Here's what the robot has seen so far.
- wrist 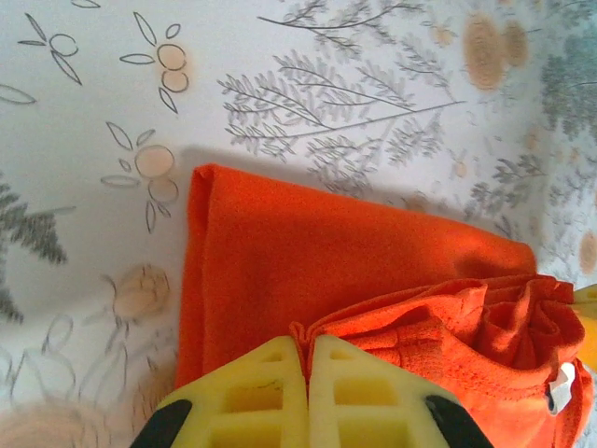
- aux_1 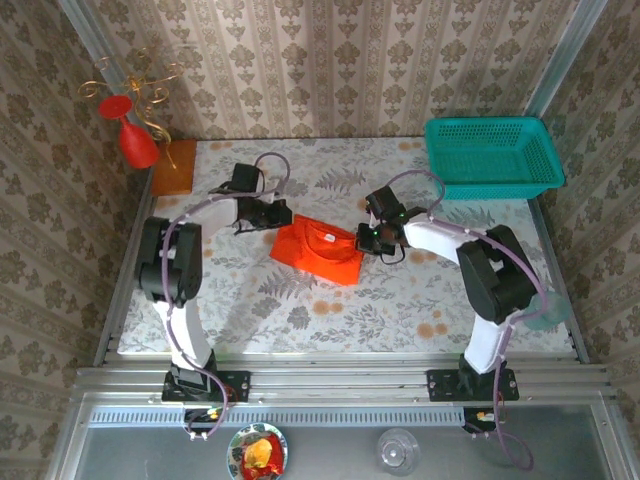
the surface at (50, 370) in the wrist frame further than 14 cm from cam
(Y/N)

N.

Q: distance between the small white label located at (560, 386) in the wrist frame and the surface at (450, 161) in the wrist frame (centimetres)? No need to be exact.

I get 13 cm.

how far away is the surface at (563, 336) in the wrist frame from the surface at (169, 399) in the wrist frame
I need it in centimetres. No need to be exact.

I'd say 20 cm.

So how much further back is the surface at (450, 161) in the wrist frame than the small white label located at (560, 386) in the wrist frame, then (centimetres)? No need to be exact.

Around 4 cm, I think.

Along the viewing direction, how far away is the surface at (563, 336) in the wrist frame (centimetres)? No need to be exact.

Estimated at 19 cm.

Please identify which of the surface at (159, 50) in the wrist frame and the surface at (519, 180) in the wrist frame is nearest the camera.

the surface at (159, 50) in the wrist frame

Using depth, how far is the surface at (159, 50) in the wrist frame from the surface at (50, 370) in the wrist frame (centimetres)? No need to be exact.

Estimated: 11 cm.

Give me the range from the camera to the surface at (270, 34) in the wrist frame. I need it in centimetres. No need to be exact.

I'd estimate 14 cm.

